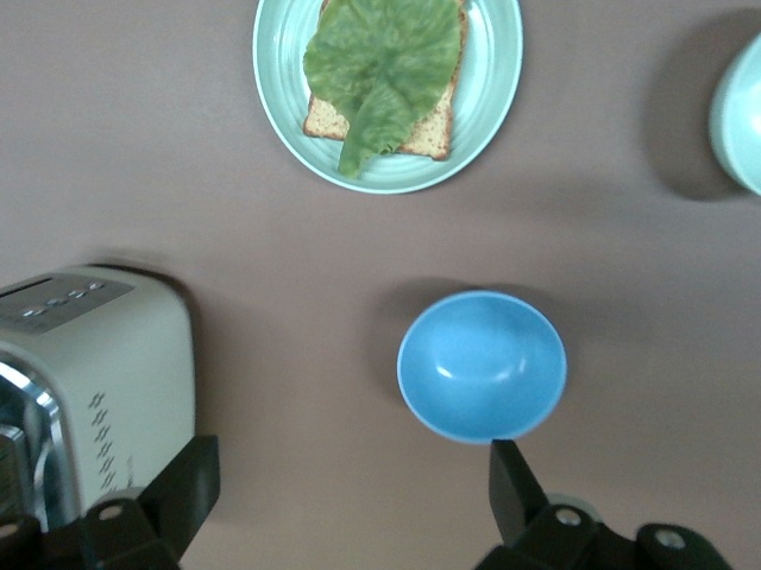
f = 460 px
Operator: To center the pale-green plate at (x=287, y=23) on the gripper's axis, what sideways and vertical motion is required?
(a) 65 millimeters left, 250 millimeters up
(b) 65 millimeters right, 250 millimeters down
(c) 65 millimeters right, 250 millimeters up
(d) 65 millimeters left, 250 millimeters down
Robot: a
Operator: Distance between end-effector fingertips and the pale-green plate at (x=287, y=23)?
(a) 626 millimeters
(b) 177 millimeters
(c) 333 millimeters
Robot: c
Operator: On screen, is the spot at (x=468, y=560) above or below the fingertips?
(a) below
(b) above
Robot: a
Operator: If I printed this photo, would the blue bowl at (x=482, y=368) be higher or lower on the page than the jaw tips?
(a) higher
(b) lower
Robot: a
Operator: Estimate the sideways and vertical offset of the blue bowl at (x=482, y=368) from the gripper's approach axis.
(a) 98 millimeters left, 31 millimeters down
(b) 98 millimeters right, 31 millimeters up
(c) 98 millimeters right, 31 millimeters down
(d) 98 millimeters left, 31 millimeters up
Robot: c
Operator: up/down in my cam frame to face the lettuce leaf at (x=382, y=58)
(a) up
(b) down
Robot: a
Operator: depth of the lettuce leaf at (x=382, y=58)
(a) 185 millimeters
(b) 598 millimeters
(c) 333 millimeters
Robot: c
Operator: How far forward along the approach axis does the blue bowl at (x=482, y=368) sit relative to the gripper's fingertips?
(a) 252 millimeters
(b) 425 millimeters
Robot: a
